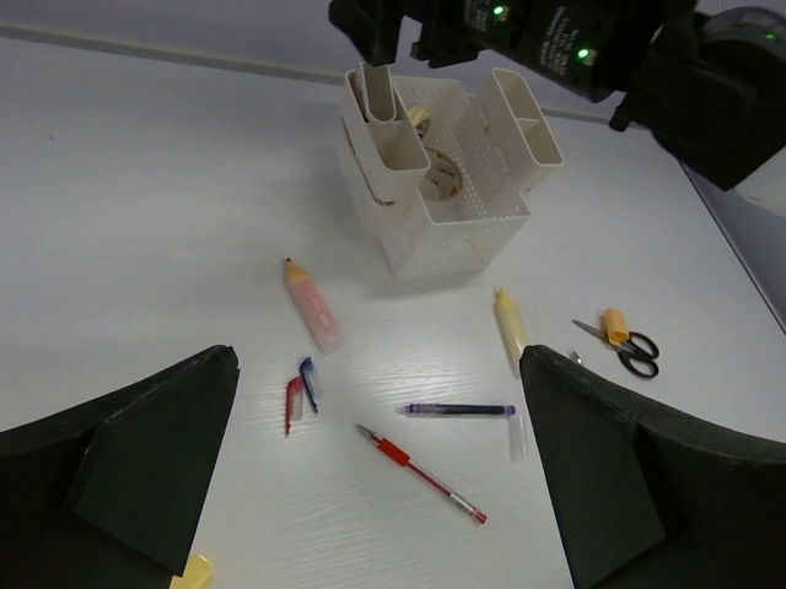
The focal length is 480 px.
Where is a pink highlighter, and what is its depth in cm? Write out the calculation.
Pixel: (312, 307)
Edges: (287, 258), (335, 350)
Apparent span = √((335 - 287)² + (350 - 258)²) = 104 px
Actual span ≈ 10.2 cm
Distance from the camera = focal length · actual span / apparent span = 480 · 10.2 / 104 = 47.1 cm
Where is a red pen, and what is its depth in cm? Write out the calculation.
Pixel: (397, 454)
Edges: (357, 424), (486, 521)
Apparent span = √((486 - 357)² + (521 - 424)²) = 161 px
Actual span ≈ 13.7 cm
Distance from the camera = focal length · actual span / apparent span = 480 · 13.7 / 161 = 40.8 cm
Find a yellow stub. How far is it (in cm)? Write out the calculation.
Pixel: (618, 334)
Edges: (611, 308), (620, 342)
Apparent span = √((620 - 611)² + (342 - 308)²) = 35 px
Actual span ≈ 4.3 cm
Distance from the camera = focal length · actual span / apparent span = 480 · 4.3 / 35 = 59.0 cm
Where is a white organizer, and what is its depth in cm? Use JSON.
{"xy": [495, 135], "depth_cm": 50.6}
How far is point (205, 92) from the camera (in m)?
0.552
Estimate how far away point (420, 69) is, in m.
0.697
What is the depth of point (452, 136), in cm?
57.3
